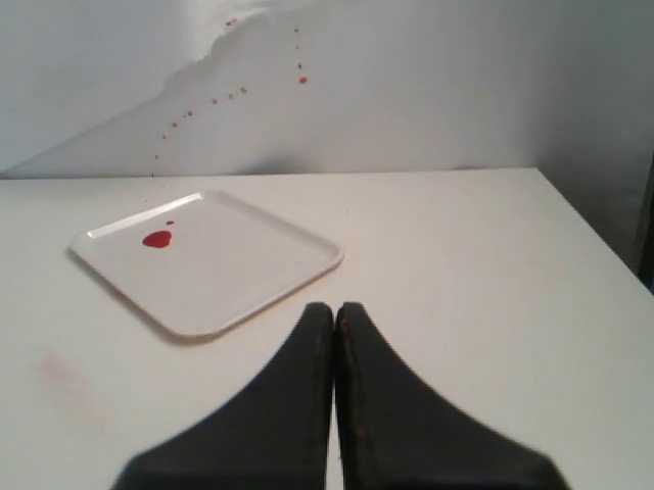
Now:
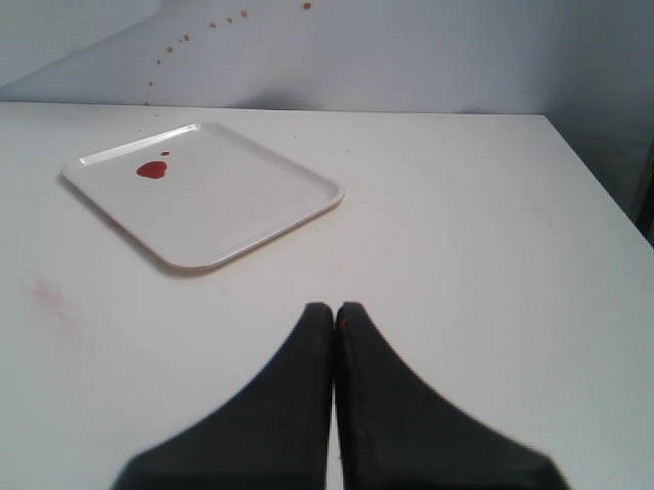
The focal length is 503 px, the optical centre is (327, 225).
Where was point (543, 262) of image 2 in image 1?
[543, 315]
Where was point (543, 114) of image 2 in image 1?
[535, 167]
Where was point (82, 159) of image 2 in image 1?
[89, 233]
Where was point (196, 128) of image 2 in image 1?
[200, 196]
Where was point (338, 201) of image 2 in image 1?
[338, 262]
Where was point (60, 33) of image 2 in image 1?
[71, 114]
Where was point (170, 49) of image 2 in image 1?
[174, 124]
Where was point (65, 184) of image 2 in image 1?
[73, 257]
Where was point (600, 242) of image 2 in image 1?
[599, 292]
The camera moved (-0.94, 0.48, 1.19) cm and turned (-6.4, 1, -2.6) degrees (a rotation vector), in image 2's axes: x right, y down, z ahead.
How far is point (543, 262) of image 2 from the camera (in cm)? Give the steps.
Same point in image 1: (543, 315)
Lens distortion: small
Without the rotation = (543, 315) rotated by (6.4, -1, 2.6) degrees = (527, 267)
Disparity in x = 527 - 543 = -16 px
Pixels from centre = 527 - 327 = 200 px
Depth = (focal length * move right - pixels from centre * move ahead) / disparity = (503 * (-0.94) - 200 * 1.19) / (-16) = (-472.82 - 238) / (-16) = -710.82 / (-16) = 44.4 cm
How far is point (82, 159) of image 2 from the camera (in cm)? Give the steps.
Same point in image 1: (89, 233)
Lens distortion: small
Without the rotation = (89, 233) rotated by (6.4, -1, 2.6) degrees = (78, 165)
Disparity in y = 165 - 159 = 6 px, too small to triangulate
Depth ~ 59.4 cm
